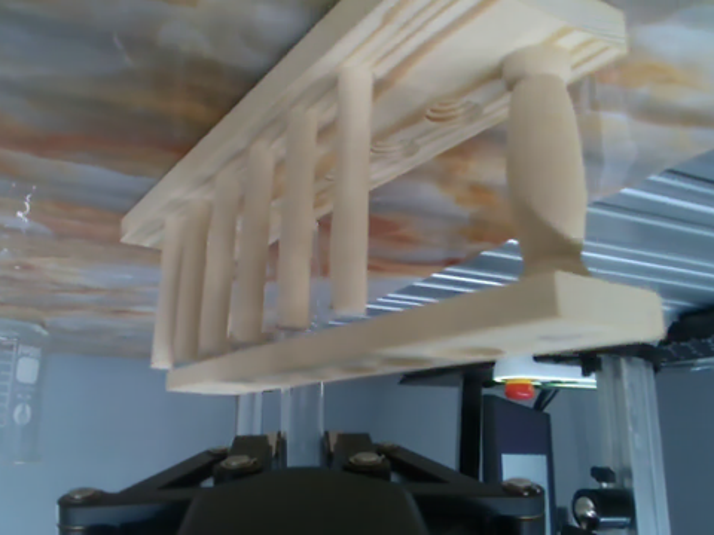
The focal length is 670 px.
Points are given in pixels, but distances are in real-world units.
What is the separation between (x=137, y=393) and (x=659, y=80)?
0.900 m

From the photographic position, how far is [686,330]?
0.536 meters

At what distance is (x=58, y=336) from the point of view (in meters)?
0.681

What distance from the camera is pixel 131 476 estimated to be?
0.950m

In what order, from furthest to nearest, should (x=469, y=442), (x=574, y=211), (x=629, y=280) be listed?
1. (x=469, y=442)
2. (x=629, y=280)
3. (x=574, y=211)

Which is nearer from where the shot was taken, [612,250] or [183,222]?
[183,222]

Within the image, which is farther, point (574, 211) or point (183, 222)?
point (183, 222)

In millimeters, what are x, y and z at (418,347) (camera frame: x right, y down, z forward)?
(16, 21, 179)

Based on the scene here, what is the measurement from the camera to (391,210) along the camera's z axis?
12.56 inches

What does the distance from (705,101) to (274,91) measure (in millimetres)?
138

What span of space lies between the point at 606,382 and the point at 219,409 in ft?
2.177

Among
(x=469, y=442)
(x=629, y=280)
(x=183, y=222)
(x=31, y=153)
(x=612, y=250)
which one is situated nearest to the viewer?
(x=31, y=153)

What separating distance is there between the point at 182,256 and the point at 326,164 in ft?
0.276

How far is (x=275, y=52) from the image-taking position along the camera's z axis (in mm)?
193

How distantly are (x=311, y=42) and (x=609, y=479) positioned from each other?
0.410 m

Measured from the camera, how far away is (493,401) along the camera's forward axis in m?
0.788

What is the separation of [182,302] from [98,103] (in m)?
0.087

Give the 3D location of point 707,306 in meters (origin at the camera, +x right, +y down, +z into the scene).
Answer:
(0.259, 0.029, 0.519)

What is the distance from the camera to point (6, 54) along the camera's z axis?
0.191m

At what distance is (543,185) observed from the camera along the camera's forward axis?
0.172m

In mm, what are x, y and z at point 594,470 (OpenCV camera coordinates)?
(169, 145, 496)

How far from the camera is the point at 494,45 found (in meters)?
0.172

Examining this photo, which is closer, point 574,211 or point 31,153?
point 574,211
